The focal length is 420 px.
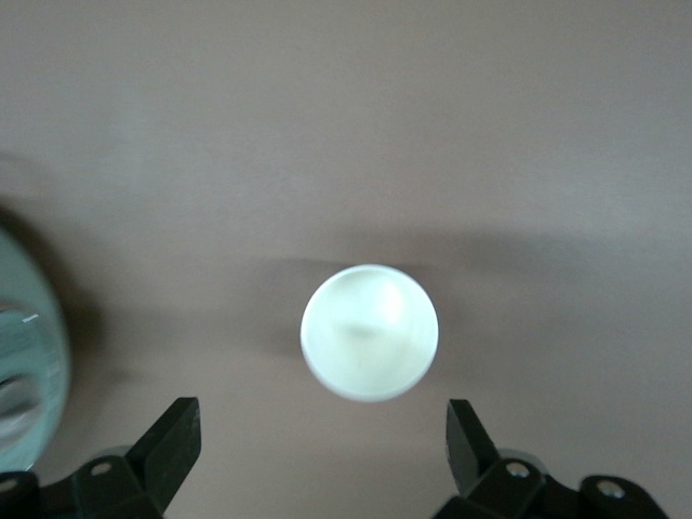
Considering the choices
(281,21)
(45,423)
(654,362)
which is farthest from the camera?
(654,362)

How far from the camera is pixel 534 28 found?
29.7 cm

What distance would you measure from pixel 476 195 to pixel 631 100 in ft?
0.433

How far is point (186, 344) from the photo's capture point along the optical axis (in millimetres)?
321

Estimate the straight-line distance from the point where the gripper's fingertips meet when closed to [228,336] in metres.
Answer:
0.177

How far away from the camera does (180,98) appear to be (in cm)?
30.1

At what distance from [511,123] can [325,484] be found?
0.313 m

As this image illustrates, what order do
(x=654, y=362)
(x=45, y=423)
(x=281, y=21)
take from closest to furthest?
1. (x=45, y=423)
2. (x=281, y=21)
3. (x=654, y=362)

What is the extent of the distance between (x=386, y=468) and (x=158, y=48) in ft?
1.184

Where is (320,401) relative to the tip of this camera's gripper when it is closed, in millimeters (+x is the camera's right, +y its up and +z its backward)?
(-12, -45, -163)

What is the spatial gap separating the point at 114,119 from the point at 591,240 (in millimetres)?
365

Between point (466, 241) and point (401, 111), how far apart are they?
0.107 meters

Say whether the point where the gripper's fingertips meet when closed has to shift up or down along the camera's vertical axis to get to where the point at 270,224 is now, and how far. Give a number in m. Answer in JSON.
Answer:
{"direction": "up", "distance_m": 0.092}

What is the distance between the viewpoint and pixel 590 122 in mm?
305

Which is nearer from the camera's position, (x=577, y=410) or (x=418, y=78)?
(x=418, y=78)

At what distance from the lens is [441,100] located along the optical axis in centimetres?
30.3

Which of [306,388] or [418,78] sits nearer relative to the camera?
[418,78]

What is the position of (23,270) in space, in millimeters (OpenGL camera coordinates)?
(-218, -4, -278)

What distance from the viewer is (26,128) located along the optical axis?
0.994 ft

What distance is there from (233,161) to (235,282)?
0.090 metres

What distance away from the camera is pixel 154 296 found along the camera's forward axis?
31.7cm

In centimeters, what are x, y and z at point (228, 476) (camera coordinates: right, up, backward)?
(-9.7, -17.0, -33.3)

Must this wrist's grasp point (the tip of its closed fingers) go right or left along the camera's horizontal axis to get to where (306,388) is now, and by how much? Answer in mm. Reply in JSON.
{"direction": "left", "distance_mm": 23}

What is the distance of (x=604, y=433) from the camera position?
331mm

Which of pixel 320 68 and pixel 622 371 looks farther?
pixel 622 371

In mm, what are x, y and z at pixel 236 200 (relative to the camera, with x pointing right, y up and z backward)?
(-84, 47, -310)

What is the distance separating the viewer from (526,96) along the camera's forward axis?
0.993 ft
